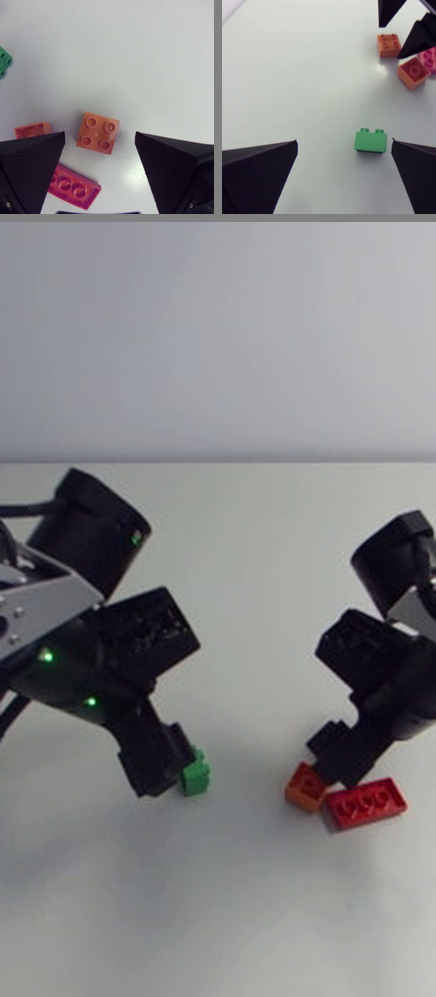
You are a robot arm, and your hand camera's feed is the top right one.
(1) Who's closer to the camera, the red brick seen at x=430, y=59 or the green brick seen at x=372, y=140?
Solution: The green brick.
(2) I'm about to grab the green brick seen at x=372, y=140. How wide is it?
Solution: 1.9 cm.
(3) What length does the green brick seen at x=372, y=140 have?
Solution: 3.2 cm.
